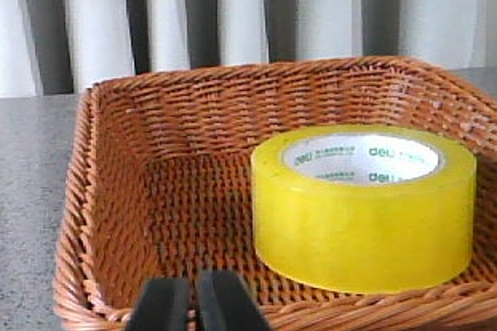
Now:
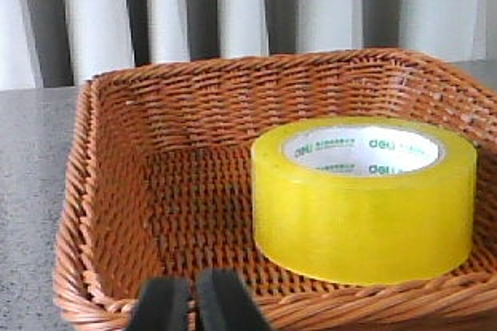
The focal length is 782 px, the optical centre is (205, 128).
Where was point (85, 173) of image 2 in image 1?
[85, 181]
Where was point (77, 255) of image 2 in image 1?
[77, 263]
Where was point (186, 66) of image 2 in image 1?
[186, 74]
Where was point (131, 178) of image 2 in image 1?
[132, 186]
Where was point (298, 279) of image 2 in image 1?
[298, 287]
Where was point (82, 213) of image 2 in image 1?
[82, 222]
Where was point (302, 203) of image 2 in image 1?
[302, 212]
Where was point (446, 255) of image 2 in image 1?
[446, 263]
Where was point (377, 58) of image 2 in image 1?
[377, 66]
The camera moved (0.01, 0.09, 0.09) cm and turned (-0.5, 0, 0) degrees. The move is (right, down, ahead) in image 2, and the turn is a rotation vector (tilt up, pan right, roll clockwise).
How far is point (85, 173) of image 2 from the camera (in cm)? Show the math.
In image 1: (85, 181)
Lens distortion: small
Without the rotation = (85, 181) rotated by (0.5, 0, 0) degrees = (85, 174)
Shift in y = 174 - 173 = 1 px, too small to triangulate
Depth ~ 36.9 cm
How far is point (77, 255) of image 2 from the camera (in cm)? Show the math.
In image 1: (77, 263)
Lens distortion: small
Without the rotation = (77, 263) rotated by (0.5, 0, 0) degrees = (77, 256)
Shift in y = 256 - 255 = 1 px, too small to triangulate
Depth ~ 28.6 cm
